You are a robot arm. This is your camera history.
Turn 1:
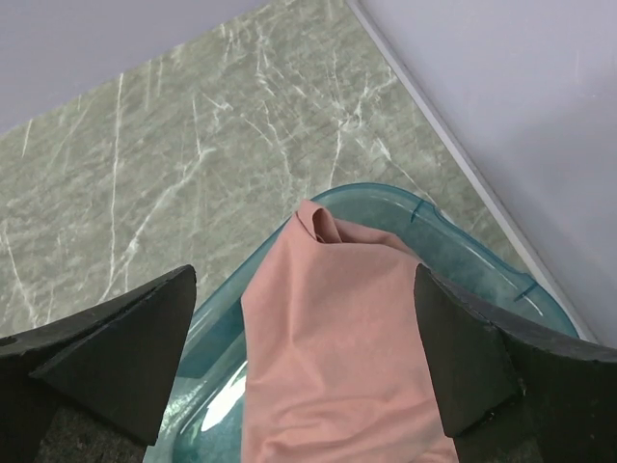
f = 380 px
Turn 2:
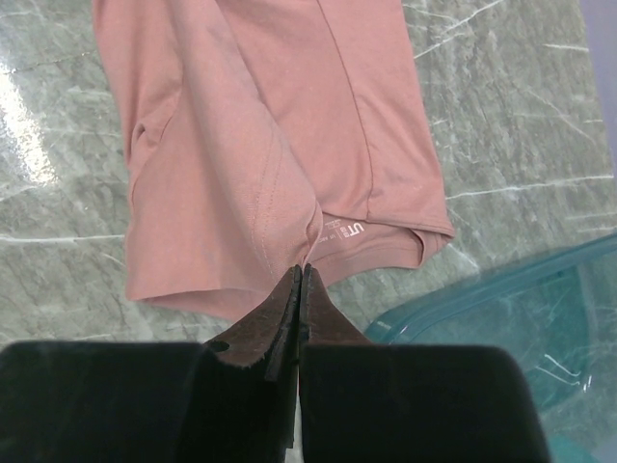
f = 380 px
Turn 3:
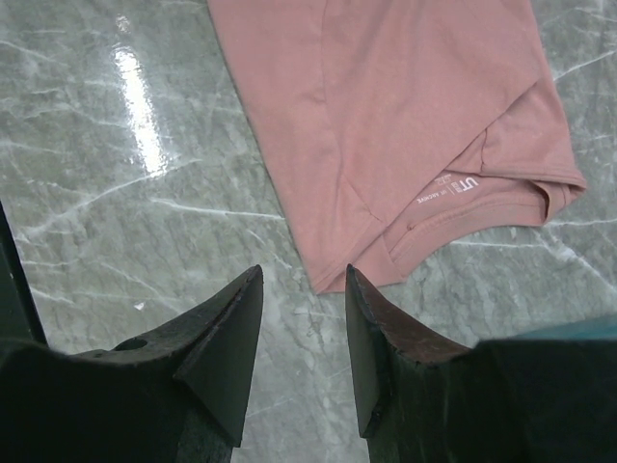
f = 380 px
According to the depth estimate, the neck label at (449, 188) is 312 millimeters from the camera.
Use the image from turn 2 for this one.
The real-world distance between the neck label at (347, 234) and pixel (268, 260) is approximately 175 millimeters.
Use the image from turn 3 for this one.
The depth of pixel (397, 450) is 66 millimeters.
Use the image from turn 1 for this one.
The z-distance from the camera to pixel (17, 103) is 523 millimeters.
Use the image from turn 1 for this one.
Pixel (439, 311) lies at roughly 117 millimeters from the camera.
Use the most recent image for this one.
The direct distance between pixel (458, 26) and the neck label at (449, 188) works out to 128 millimeters.
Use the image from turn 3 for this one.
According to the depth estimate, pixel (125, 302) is 291 millimeters from the camera.
